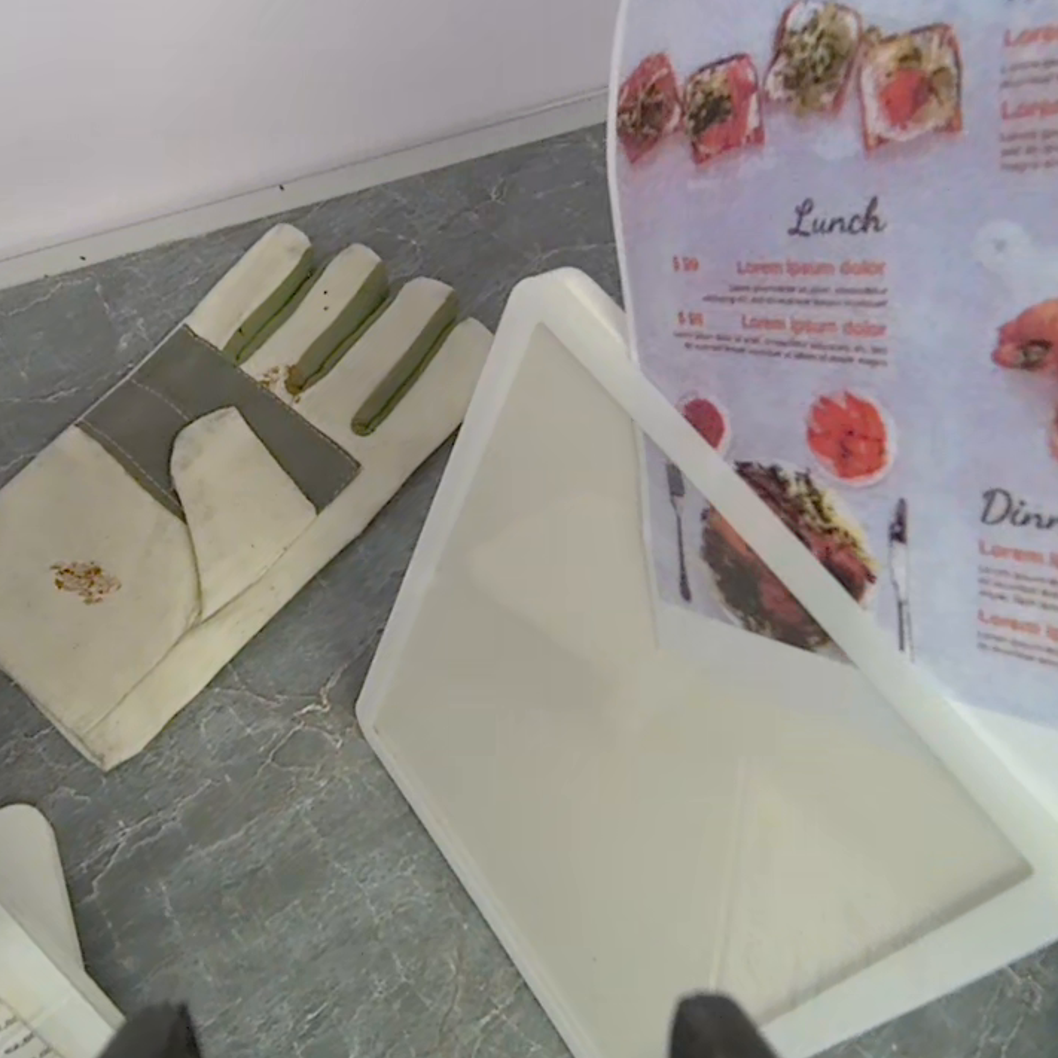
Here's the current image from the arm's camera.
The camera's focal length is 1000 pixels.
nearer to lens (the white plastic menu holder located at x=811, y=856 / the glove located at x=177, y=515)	white plastic menu holder
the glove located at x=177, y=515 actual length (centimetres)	25.4
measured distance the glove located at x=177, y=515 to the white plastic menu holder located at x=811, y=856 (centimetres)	29.9
